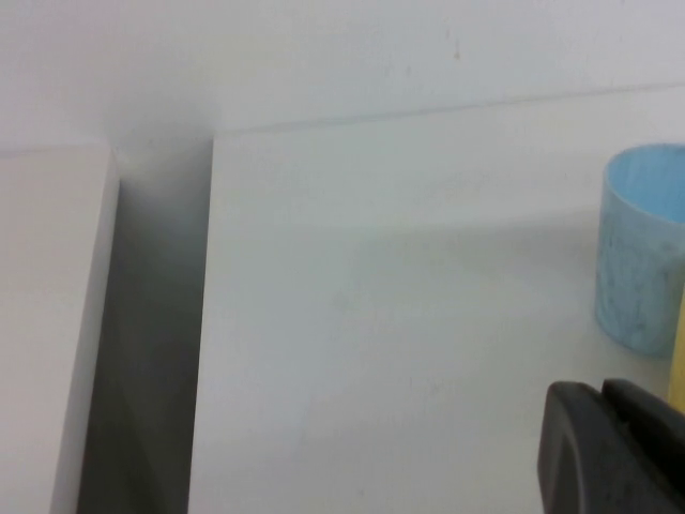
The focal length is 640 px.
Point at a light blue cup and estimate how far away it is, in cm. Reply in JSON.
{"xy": [648, 247], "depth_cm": 30.0}
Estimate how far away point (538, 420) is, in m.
0.315
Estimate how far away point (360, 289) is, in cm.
40.1
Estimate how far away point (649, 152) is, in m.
0.345
